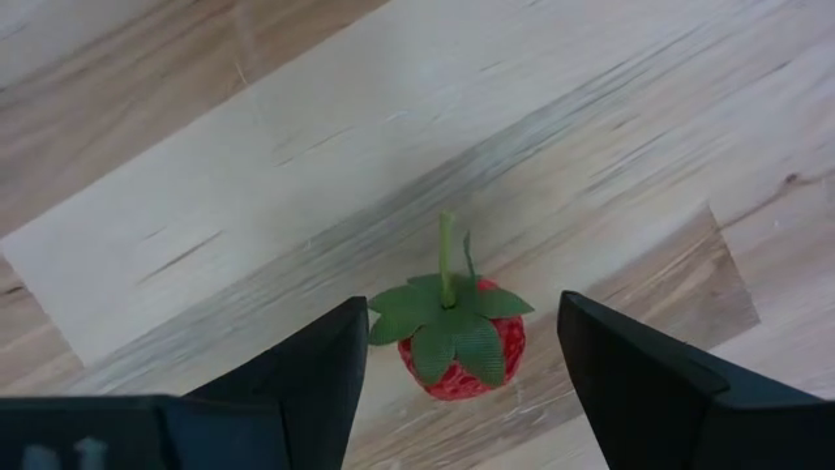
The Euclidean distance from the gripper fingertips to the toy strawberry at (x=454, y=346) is 1 centimeter.
